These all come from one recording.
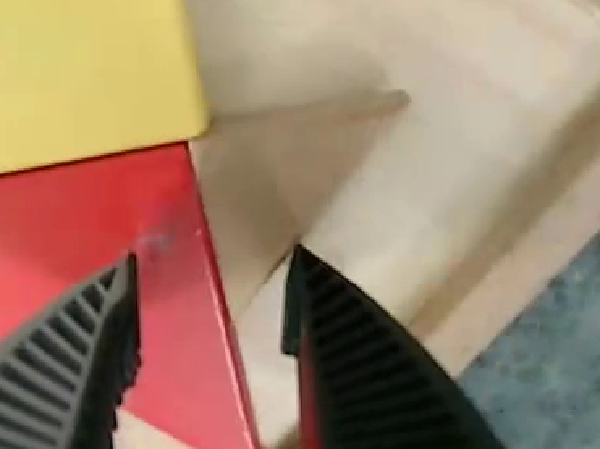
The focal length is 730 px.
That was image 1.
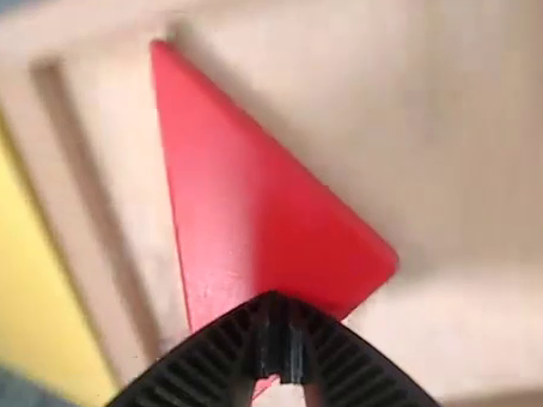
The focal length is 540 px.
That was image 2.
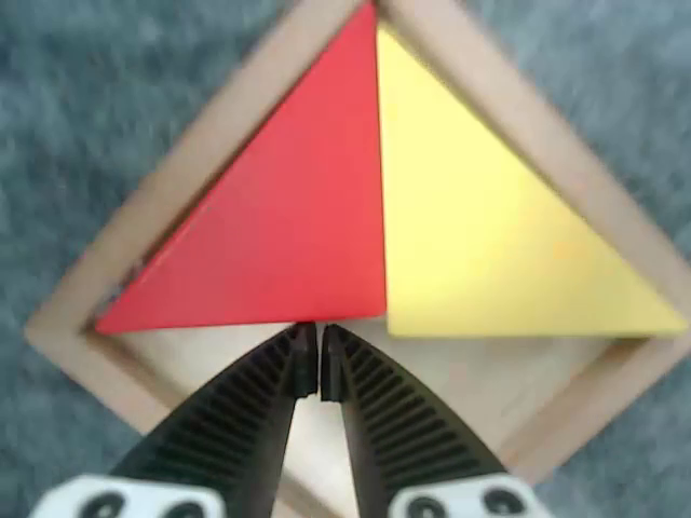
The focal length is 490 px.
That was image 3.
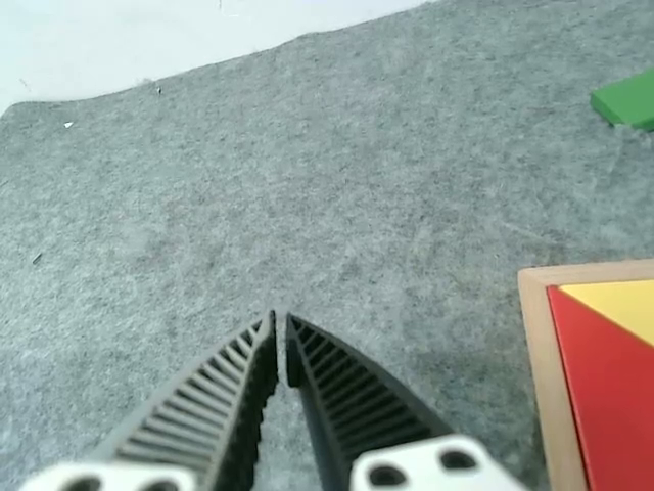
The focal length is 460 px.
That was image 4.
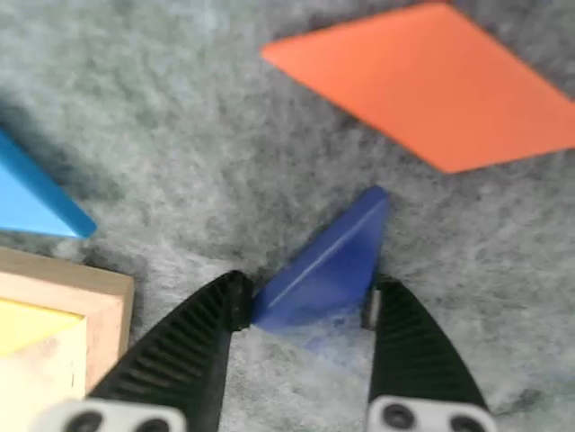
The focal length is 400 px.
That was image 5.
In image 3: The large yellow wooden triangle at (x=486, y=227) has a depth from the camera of 0.115 meters.
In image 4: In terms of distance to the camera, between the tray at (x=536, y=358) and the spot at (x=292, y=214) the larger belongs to the spot at (x=292, y=214).
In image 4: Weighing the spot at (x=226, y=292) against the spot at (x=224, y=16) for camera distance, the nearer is the spot at (x=226, y=292).
